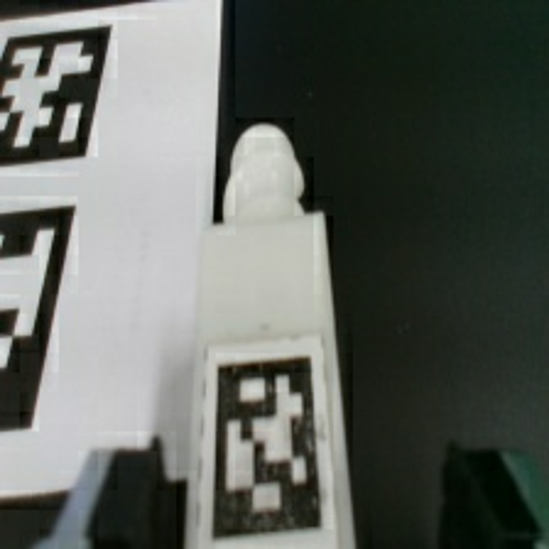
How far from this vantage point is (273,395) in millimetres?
80

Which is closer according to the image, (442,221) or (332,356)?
(332,356)

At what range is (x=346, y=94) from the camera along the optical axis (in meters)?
0.158

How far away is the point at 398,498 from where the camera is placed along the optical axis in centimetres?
10.2

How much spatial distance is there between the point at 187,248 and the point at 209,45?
66 millimetres

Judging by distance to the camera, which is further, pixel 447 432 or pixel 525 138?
pixel 525 138

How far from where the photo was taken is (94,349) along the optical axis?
0.120 m

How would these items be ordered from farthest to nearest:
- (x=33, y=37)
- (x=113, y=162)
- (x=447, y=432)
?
1. (x=33, y=37)
2. (x=113, y=162)
3. (x=447, y=432)

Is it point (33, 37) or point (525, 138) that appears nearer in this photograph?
point (525, 138)

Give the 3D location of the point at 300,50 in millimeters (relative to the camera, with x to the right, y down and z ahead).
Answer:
(9, -54, 169)

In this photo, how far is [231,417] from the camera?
0.078 meters

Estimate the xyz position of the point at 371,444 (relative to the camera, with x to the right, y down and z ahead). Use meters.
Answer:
(0.026, 0.027, 0.107)

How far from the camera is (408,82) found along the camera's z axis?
15.9 centimetres

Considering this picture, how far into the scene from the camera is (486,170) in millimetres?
141

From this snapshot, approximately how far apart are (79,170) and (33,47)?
5.7cm

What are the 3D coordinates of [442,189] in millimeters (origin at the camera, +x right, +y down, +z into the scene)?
(58, -16, 138)

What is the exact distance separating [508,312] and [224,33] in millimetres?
129

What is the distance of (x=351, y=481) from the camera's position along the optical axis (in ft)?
0.340

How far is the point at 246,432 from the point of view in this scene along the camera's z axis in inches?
3.04

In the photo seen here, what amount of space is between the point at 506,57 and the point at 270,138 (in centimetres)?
11.1

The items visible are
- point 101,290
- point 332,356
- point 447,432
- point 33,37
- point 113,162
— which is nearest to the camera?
point 332,356

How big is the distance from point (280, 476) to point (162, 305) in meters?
0.065
